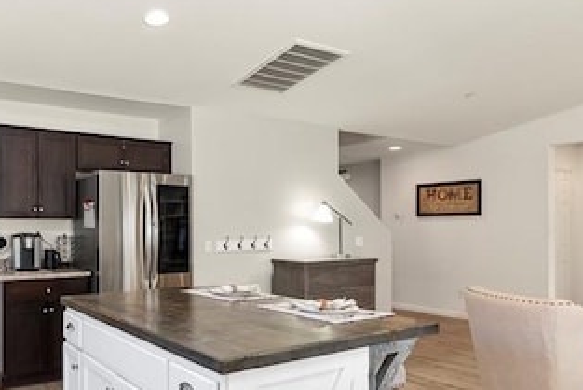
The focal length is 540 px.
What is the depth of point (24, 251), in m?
4.715
